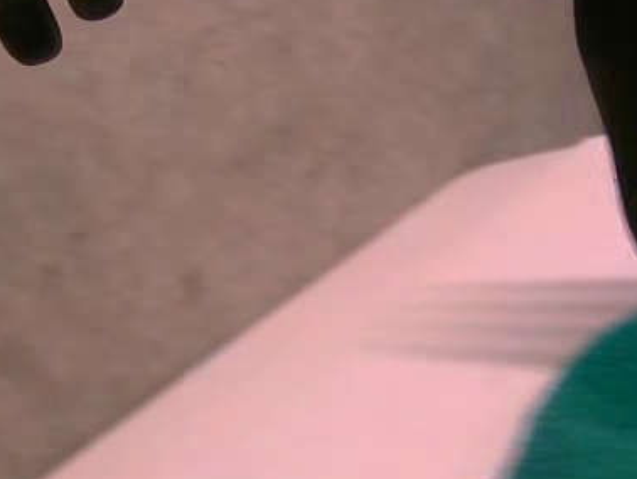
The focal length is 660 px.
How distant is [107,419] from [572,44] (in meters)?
0.941

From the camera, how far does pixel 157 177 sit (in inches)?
25.67

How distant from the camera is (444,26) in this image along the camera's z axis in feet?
3.031

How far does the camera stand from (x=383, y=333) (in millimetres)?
522

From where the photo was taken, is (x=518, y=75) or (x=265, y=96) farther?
(x=518, y=75)

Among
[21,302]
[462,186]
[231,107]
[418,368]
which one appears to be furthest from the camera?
[462,186]

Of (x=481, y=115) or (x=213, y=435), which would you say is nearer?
(x=213, y=435)

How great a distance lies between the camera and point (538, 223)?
0.590 m

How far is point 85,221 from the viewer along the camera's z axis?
1.988 ft

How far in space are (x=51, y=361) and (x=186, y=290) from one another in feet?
0.472

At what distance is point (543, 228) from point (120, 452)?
1.319 feet

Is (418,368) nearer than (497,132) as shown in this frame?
Yes

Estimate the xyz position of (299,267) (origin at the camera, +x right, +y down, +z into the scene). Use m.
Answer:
(-0.022, 0.031, 0.745)

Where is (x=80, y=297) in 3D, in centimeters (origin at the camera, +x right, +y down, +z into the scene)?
(-21.8, 5.3, 59.8)

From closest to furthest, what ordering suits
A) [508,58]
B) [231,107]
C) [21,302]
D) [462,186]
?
1. [21,302]
2. [231,107]
3. [462,186]
4. [508,58]

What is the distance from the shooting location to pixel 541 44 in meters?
1.061

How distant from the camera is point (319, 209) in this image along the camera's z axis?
769 millimetres

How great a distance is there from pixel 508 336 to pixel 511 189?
338 mm

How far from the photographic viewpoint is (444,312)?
0.505 meters

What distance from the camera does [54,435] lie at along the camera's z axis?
0.576m

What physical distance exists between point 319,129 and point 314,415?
41.4cm

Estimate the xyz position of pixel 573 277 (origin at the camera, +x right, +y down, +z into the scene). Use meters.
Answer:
(0.175, 0.026, 0.462)

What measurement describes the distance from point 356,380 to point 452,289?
0.415 ft
